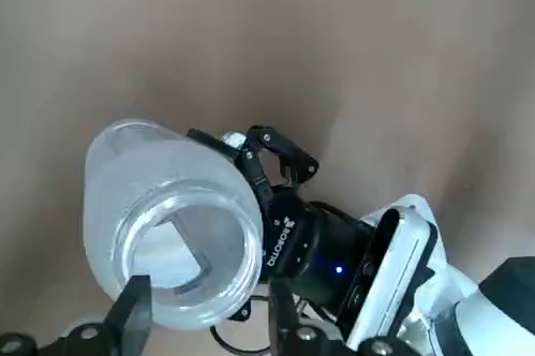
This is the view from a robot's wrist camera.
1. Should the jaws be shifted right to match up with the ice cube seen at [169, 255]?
No.
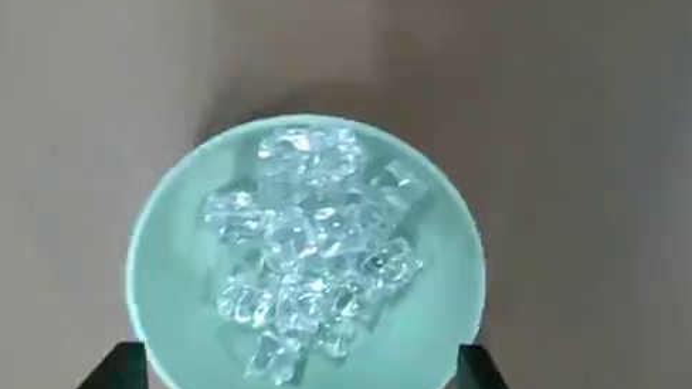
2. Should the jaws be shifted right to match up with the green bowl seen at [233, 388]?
No.
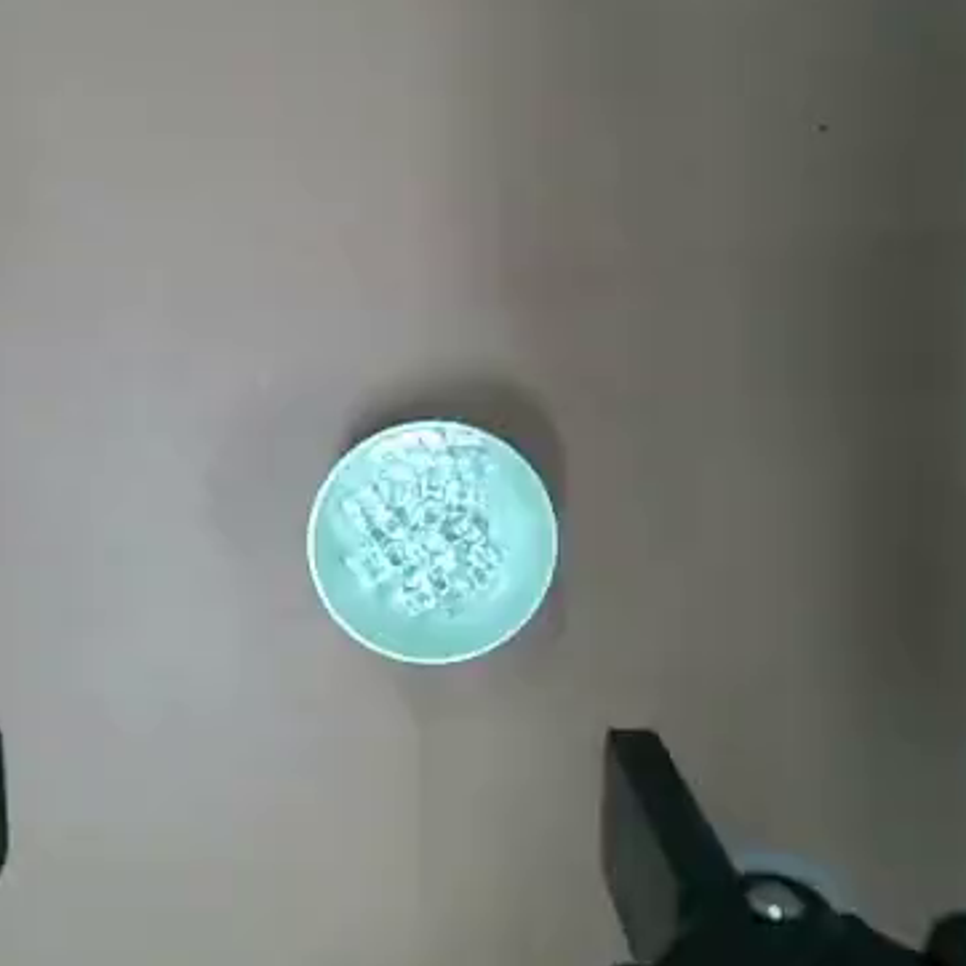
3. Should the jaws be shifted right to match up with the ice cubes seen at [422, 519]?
Yes.
